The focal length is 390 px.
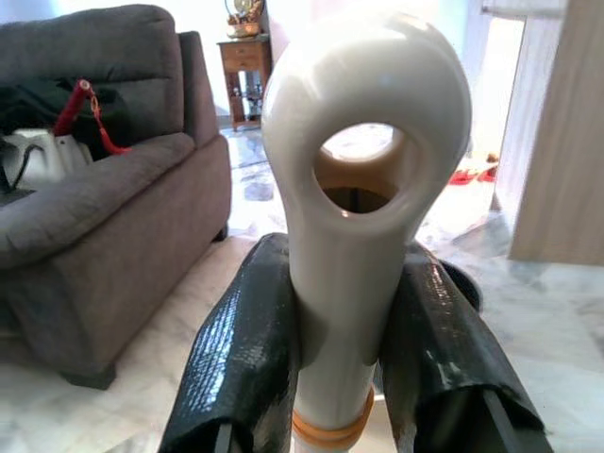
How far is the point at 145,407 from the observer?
935 millimetres

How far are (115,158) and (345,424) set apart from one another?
1047 mm

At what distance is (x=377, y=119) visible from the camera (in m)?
0.062

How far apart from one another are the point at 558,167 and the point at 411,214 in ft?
4.262

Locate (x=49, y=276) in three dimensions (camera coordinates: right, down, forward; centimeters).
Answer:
(-54.8, 11.0, 81.8)

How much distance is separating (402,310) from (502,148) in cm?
162.5

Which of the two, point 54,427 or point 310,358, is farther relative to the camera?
point 54,427

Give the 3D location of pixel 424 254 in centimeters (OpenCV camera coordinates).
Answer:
(2.5, 0.6, 8.2)

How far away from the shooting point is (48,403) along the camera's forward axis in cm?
96.8

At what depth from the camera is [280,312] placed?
0.064 m

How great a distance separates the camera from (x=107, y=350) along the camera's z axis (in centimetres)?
92.7

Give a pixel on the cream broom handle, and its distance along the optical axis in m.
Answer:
(362,189), 0.069 m

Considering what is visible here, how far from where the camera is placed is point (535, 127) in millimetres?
1121

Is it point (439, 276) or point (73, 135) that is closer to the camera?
point (439, 276)

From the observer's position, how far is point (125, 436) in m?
0.874

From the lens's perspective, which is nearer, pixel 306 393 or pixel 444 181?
pixel 444 181

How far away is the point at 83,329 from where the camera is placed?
0.869 metres

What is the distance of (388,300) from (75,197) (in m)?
0.939
